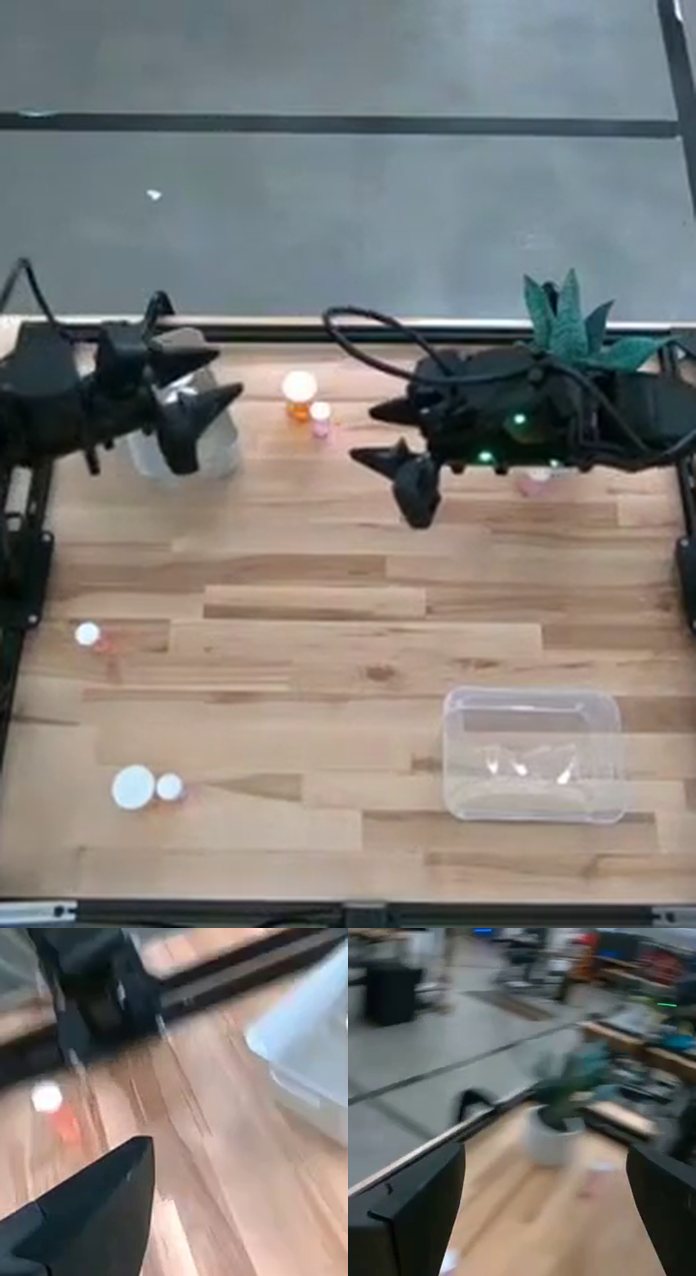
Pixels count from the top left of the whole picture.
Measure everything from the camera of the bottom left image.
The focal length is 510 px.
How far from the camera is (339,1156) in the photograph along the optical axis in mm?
449

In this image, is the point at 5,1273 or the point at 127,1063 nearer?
the point at 5,1273

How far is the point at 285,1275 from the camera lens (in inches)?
15.81

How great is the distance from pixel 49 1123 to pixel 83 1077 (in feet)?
0.216

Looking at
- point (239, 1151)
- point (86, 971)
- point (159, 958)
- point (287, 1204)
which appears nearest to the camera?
point (287, 1204)

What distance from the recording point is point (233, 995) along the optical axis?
24.24 inches

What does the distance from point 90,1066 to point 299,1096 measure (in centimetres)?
27.0

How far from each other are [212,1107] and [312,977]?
163mm

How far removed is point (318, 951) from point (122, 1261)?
1.978 feet

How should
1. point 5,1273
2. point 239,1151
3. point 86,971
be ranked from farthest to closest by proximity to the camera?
point 86,971 > point 239,1151 > point 5,1273

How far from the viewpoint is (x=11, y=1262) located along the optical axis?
6.1 cm

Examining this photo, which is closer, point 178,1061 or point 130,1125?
point 130,1125

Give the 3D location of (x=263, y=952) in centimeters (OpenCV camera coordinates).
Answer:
(11.5, -19.2, 63.8)

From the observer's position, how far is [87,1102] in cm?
57.5

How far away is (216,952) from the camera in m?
0.665

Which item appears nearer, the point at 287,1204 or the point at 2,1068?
the point at 287,1204

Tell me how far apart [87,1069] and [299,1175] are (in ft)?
0.927

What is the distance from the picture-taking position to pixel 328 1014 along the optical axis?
1.743 ft

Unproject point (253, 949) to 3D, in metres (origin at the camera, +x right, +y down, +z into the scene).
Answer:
(0.103, -0.196, 0.638)

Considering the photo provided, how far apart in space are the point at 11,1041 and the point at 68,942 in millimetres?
184

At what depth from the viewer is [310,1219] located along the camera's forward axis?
0.422m

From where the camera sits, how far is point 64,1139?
0.551 meters

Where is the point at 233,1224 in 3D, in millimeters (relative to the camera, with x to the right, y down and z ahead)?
(52, 104, 440)
